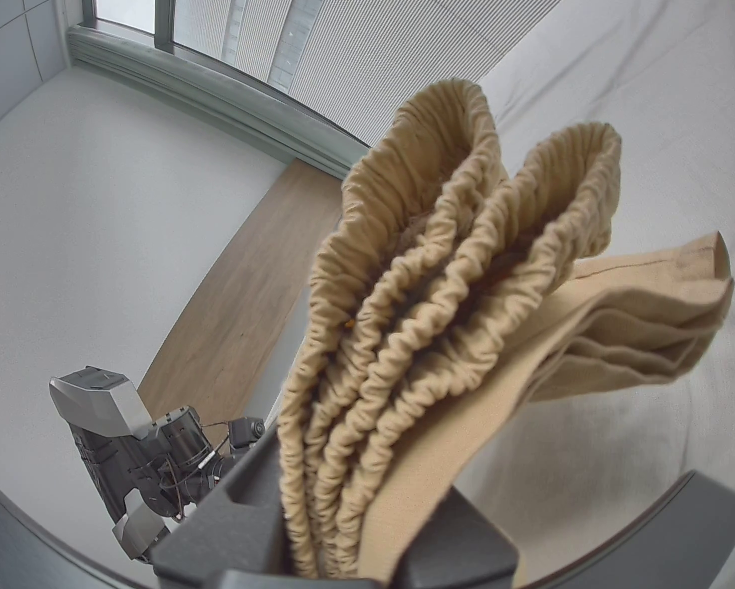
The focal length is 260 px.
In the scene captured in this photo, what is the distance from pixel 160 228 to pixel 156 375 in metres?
0.641

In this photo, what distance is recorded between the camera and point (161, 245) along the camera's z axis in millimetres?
899

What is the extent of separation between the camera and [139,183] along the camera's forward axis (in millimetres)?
890

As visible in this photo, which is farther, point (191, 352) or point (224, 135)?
point (224, 135)

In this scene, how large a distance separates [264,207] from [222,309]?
533 mm

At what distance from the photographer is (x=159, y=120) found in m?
0.988

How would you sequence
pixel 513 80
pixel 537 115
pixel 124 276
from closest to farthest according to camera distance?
1. pixel 537 115
2. pixel 513 80
3. pixel 124 276

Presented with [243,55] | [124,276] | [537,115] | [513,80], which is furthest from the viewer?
[243,55]

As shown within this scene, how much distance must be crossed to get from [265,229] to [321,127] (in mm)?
587

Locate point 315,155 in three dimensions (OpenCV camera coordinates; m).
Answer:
(-0.261, -0.734, 1.238)

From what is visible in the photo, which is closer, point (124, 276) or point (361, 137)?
point (124, 276)

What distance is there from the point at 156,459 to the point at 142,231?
1.087 meters

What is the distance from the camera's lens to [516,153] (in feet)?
1.287

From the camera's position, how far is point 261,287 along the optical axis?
3.379ft

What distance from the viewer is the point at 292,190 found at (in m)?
1.237

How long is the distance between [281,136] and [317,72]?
0.375 meters

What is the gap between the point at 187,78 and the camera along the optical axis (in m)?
0.878

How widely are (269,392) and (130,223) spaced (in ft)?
3.193

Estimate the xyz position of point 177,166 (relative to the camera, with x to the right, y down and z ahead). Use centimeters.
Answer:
(-95.5, -64.3, 100.3)

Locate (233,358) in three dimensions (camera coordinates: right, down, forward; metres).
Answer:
(-0.508, 0.255, 0.903)

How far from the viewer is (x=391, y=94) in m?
1.000

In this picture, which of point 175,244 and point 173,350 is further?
point 175,244

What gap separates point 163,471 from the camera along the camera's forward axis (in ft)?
0.758
